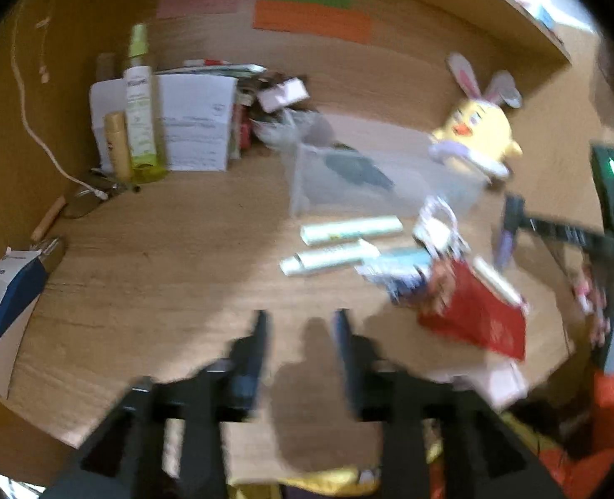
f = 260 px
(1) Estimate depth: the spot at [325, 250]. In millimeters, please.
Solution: Approx. 214 millimeters.
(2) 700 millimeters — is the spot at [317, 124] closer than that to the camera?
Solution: Yes.
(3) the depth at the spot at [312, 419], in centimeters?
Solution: Approx. 12.4 centimeters.
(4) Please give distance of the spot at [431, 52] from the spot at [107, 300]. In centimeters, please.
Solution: Approx. 63.5 centimeters.
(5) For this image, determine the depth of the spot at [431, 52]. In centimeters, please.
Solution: Approx. 35.8 centimeters.
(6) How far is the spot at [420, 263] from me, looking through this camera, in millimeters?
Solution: Approx. 217 millimeters.
